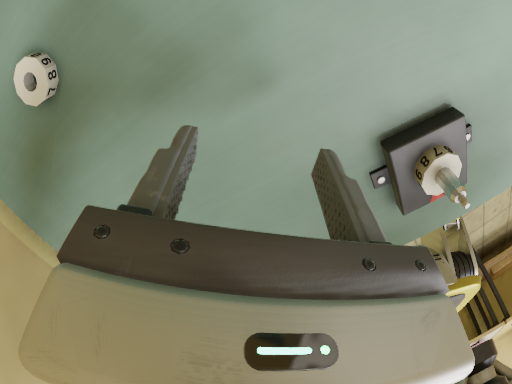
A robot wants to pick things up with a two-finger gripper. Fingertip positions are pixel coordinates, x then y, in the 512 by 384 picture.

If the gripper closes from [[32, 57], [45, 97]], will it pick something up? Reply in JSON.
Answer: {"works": false, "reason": "too_narrow"}

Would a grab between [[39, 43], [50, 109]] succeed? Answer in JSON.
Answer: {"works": true}

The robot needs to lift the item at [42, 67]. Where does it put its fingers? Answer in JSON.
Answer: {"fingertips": [[28, 45], [49, 109]]}

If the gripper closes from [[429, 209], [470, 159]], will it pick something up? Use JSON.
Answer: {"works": true}

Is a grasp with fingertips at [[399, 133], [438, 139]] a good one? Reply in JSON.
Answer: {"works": false, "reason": "slips"}

